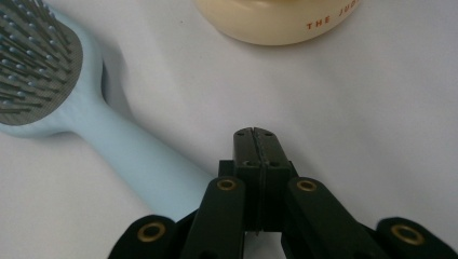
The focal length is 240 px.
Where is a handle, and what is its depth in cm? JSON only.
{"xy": [165, 179], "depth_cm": 11.0}
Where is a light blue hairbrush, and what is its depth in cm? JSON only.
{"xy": [53, 104], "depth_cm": 12.1}
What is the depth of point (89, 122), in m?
0.121
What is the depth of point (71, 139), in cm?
13.3
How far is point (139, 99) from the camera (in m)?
0.135
